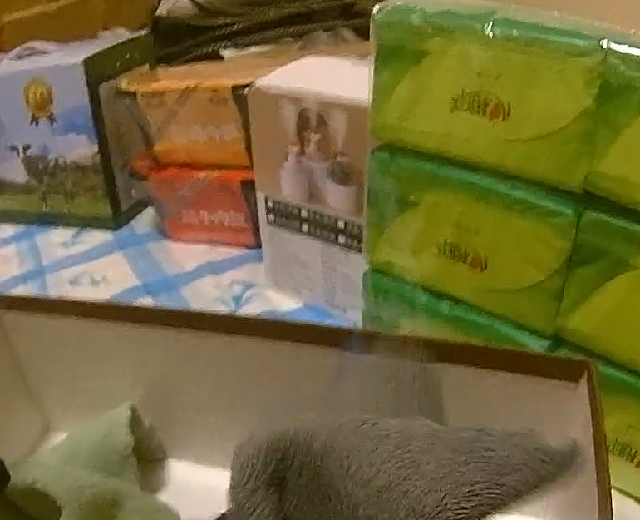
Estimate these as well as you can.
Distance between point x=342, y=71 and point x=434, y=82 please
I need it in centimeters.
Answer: 13.9
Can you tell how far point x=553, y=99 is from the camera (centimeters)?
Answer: 28.6
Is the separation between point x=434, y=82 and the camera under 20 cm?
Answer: No.
